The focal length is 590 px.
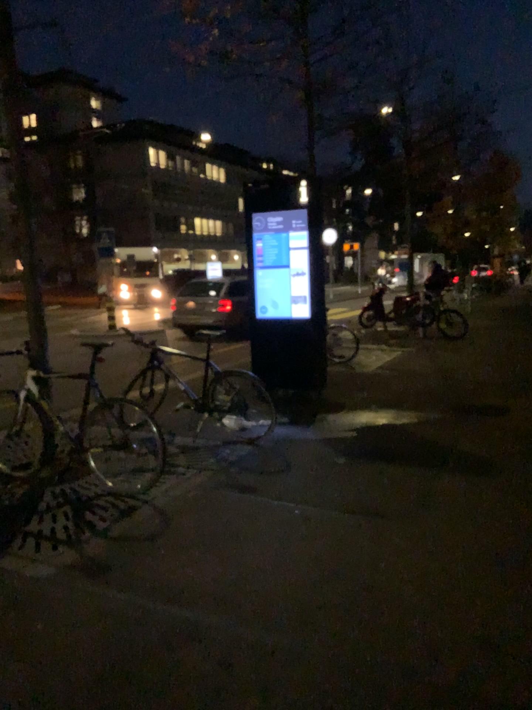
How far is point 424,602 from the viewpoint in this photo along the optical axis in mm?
2676

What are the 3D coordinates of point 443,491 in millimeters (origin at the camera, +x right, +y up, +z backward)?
(1200, -965, -3994)

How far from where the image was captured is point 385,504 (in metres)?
3.78

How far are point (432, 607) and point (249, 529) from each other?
1.16 m

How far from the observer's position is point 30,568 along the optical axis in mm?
3010

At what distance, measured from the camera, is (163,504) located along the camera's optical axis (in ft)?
12.6

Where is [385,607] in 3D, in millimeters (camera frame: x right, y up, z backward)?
(534, -1153, -2637)

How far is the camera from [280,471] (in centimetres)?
441

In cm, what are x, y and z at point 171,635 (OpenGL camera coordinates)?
(-38, -119, -245)

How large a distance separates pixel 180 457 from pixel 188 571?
1869 millimetres

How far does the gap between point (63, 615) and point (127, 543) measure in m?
0.71

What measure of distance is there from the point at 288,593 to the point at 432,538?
990mm

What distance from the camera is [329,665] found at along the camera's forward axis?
2260mm

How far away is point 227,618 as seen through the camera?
2.57 meters

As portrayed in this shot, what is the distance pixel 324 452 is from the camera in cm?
485

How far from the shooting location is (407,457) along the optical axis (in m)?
4.68
